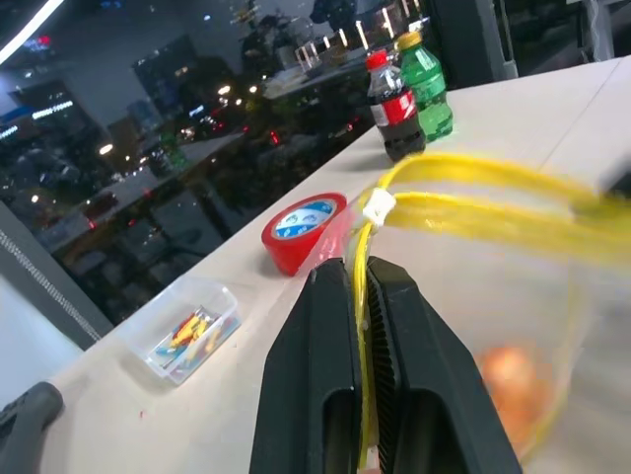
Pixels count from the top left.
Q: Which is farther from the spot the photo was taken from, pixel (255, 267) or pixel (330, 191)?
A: Pixel (330, 191)
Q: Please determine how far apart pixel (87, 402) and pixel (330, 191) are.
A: 15.7 inches
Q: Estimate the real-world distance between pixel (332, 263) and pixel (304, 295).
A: 0.4 inches
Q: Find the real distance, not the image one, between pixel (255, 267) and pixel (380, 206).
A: 16.1 inches
